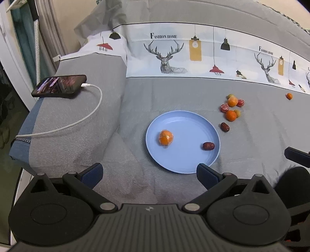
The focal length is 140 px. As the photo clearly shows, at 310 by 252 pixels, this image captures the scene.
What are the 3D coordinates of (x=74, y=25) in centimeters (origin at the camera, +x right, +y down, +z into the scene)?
(-50.6, -69.4, 66.8)

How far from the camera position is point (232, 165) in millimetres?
336

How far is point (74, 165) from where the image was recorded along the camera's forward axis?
0.217 meters

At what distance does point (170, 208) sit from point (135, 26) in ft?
2.352

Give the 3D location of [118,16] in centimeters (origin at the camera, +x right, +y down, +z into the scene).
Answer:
(-15.7, -54.0, 51.4)

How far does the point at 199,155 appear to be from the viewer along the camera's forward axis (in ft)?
1.175

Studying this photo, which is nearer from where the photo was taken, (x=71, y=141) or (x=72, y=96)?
(x=71, y=141)

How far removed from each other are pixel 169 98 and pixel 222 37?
46.4 centimetres

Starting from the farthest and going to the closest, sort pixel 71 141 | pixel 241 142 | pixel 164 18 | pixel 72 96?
pixel 164 18 → pixel 241 142 → pixel 72 96 → pixel 71 141

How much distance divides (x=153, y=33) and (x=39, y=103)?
0.570 metres

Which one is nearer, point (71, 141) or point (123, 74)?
point (71, 141)

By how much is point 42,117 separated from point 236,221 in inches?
13.38

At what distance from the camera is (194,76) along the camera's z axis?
0.593 meters

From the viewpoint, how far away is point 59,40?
0.684 metres

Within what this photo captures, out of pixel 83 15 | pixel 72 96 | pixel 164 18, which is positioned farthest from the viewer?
pixel 83 15

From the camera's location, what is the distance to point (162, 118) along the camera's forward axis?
421mm

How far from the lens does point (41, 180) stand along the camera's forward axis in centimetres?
7.3

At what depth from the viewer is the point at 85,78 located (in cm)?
31.3

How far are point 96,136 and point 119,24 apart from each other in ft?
1.932

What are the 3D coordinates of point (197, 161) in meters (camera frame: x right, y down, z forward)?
(0.117, 0.079, 0.349)

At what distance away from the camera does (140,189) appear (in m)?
0.288

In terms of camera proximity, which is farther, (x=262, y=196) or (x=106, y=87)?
(x=106, y=87)

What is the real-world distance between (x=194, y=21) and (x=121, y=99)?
1.777 feet
